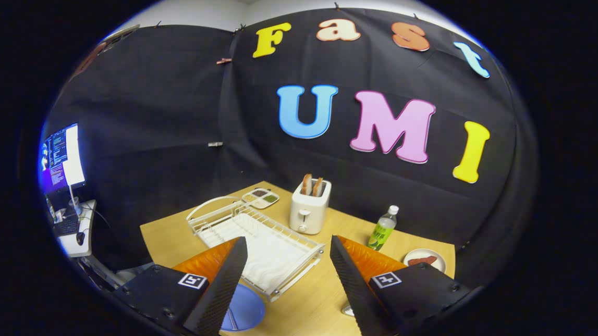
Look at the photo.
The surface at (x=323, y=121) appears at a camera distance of 74.9cm.
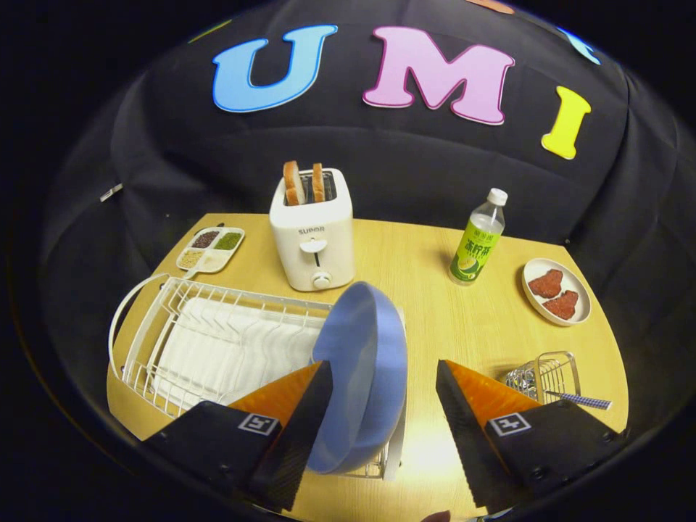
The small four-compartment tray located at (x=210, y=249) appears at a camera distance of 49.1cm.
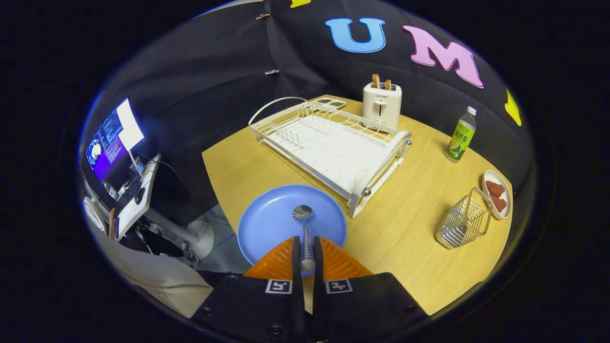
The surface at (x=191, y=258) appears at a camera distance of 74.8cm.
